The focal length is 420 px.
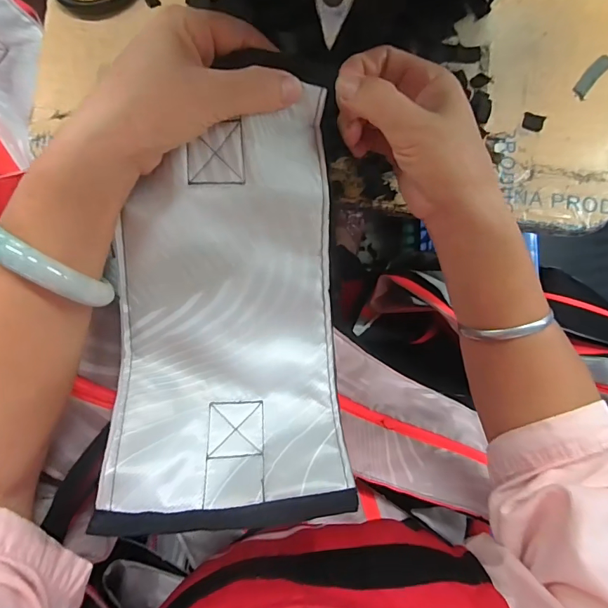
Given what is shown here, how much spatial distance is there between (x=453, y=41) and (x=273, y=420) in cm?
33.2

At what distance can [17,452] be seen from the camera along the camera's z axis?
22.5 cm

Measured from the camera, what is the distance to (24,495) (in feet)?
0.810

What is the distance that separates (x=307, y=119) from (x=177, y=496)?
23.2 cm

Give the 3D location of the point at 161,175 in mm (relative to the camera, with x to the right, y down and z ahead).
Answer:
(-85, -76, 248)

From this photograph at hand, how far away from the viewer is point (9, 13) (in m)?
0.489

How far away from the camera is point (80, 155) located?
205 millimetres

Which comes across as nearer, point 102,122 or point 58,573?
point 102,122

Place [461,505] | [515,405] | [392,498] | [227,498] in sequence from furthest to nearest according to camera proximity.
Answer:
1. [392,498]
2. [461,505]
3. [515,405]
4. [227,498]

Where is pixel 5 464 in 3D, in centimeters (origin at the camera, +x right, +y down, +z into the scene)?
(-15.7, 8.5, 22.0)

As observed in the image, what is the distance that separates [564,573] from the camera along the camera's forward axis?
23.2cm

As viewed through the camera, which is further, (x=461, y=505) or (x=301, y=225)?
(x=461, y=505)

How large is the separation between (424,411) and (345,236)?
1.740 feet

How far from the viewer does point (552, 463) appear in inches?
10.86

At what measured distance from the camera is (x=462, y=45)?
1.113 feet

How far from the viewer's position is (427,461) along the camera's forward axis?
0.410 m

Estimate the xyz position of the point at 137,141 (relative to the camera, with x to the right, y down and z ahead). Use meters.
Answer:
(-0.085, -0.083, 0.212)

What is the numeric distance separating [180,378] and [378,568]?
10.12 inches

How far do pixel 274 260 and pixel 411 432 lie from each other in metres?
0.270

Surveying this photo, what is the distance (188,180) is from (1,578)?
22.5 centimetres

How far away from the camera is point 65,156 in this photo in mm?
204

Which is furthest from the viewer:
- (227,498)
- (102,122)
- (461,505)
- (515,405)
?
(461,505)

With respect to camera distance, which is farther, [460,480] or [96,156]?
[460,480]
